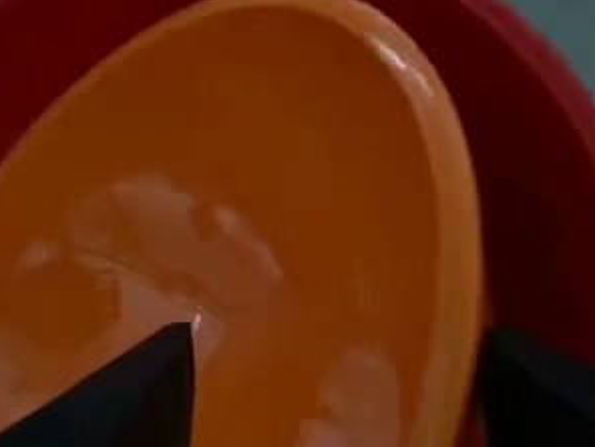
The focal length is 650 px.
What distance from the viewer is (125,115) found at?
0.186m

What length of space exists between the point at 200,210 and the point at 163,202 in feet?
0.039

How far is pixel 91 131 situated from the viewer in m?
0.190

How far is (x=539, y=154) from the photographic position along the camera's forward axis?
0.568 ft

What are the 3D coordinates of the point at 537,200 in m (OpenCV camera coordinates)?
(0.064, -0.006, 0.176)

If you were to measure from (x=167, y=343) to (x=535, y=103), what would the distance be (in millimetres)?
121

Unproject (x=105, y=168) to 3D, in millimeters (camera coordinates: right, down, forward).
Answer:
(-57, -16, 191)

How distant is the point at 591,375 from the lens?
0.282 feet

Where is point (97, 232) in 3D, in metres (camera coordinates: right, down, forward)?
(-0.059, 0.003, 0.190)

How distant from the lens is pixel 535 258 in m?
0.178

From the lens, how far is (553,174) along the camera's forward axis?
0.170m

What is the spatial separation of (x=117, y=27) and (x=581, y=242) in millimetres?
164

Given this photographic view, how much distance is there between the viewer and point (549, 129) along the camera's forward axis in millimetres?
169

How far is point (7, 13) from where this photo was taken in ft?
0.715

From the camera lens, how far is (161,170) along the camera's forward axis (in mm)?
185
